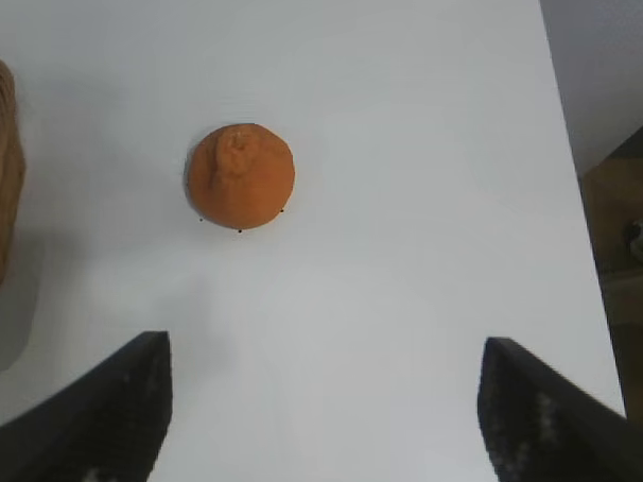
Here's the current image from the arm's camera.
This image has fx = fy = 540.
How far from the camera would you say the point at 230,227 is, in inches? 17.0 in
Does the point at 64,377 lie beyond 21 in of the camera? No
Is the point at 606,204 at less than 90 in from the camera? Yes
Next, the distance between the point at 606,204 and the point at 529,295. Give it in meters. 0.881 m
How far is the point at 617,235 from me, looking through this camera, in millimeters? 1146 mm
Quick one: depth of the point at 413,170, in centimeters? 46.0 cm
